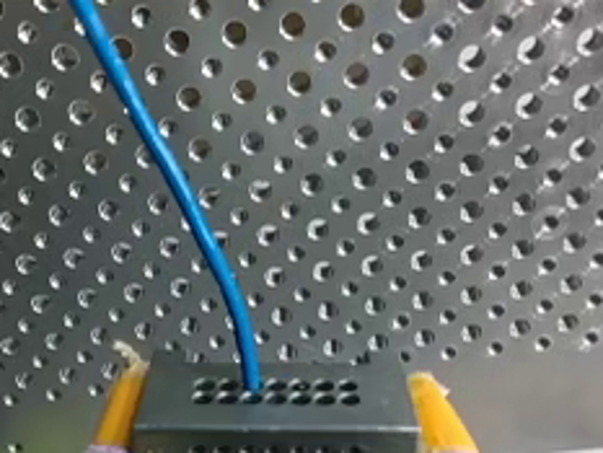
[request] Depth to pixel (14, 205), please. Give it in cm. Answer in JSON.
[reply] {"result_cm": 29.8}
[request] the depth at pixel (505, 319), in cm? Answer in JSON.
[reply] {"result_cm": 33.0}
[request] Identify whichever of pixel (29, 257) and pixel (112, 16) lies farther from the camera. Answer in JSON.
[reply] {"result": "pixel (29, 257)"}
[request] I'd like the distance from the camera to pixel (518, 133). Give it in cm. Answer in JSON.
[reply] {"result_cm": 29.0}
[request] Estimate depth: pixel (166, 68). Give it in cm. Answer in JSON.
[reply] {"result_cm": 27.4}
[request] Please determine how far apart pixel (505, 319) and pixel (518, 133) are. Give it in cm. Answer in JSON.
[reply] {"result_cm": 8.3}
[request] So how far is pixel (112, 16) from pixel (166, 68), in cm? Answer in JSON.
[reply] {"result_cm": 2.4}
